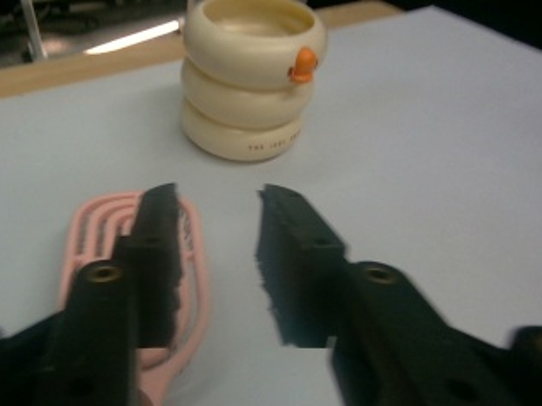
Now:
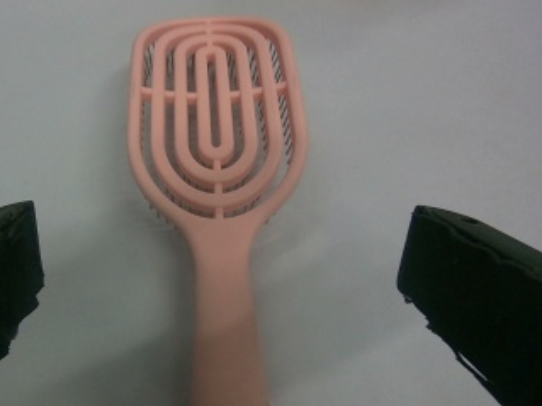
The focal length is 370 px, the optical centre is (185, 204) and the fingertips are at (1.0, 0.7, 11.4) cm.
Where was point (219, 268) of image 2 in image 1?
out of view
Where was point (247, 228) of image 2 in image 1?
[160, 381]
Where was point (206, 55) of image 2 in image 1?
[131, 225]
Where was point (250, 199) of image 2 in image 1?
[165, 352]
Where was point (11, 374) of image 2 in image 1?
out of view
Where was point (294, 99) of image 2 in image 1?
[200, 264]
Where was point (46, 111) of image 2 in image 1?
out of view
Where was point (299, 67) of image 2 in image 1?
[204, 236]
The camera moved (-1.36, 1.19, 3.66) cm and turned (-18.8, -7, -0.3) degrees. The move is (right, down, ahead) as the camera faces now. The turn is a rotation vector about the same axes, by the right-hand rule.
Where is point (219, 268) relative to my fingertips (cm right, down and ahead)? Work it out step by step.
In image 1: out of view, so can't triangulate
Depth ≈ 13.5 cm
Right of the camera = (x − centre x) × depth ÷ focal length = (219 − 185) × 13.5 ÷ 370 = 1.2 cm
Down from the camera = (y − centre y) × depth ÷ focal length = (268 − 204) × 13.5 ÷ 370 = 2.3 cm
From the fingertips = (right, down, depth) − fingertips = (1.2, 2.3, 13.5) − (1.0, 0.7, 11.4) = (0.2, 1.6, 2.1) cm
Would the fingertips close on that exact spot? no
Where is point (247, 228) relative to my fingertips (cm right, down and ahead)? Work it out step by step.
In image 1: (160, 381)
Lens distortion: small
Without the rotation = (160, 381) rotated by (18.8, 7, 0.3) degrees = (205, 248)
Shift in x = 205 − 247 = -42 px
Pixels from centre = 205 − 185 = 20 px
Depth = (focal length × move right − pixels from centre × move ahead) ÷ shift = (370 × (-1.36) − 20 × 3.66) ÷ (-42) = (-503.2 − 73.2) ÷ (-42) = -576.4 ÷ (-42) = 13.7 cm
Right of the camera = (x − centre x) × depth ÷ focal length = (247 − 185) × 13.7 ÷ 370 = 2.3 cm
Down from the camera = (y − centre y) × depth ÷ focal length = (228 − 204) × 13.7 ÷ 370 = 0.9 cm
From the fingertips = (right, down, depth) − fingertips = (2.3, 0.9, 13.7) − (1.0, 0.7, 11.4) = (1.3, 0.2, 2.3) cm
Would the fingertips close on that exact spot? no
